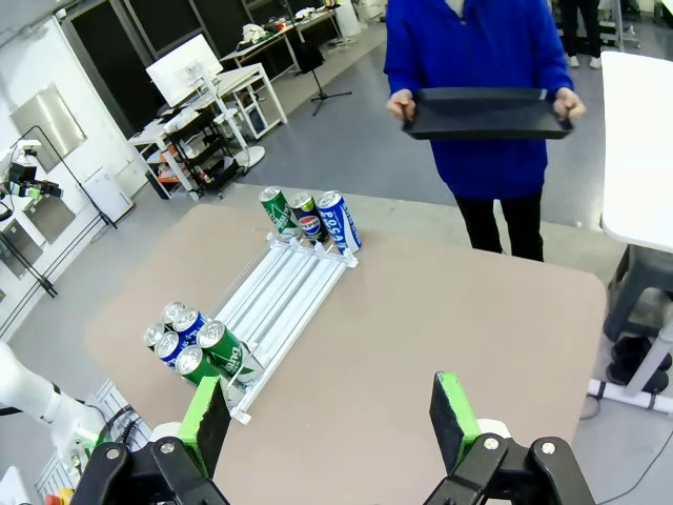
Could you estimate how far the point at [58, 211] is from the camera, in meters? 3.478 m or so.
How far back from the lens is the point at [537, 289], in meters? I'd say 0.579 m.
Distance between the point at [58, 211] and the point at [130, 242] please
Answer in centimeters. 121.9 cm or so.
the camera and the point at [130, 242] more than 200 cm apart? Yes.
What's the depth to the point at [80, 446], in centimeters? I'd say 76.6 cm.
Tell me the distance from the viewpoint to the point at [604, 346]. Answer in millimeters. It's about 1256 mm away.
